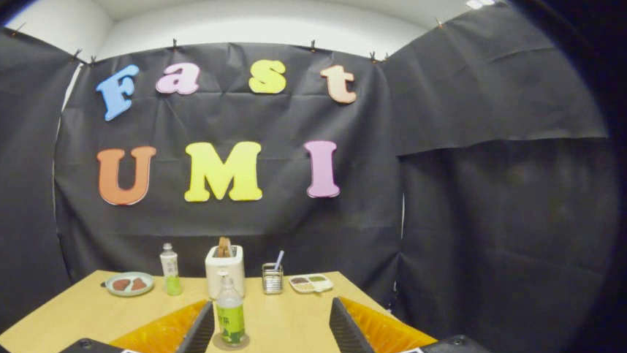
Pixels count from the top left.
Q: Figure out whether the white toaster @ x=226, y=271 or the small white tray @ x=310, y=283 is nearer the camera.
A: The white toaster.
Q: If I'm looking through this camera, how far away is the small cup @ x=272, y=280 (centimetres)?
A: 74.4 centimetres.
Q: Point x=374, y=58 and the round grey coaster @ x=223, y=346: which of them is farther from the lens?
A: Point x=374, y=58.
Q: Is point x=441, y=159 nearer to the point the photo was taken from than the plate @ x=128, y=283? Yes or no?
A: No.
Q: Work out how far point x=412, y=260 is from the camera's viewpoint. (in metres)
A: 1.047 metres.
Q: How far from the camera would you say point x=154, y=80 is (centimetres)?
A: 93.3 centimetres.
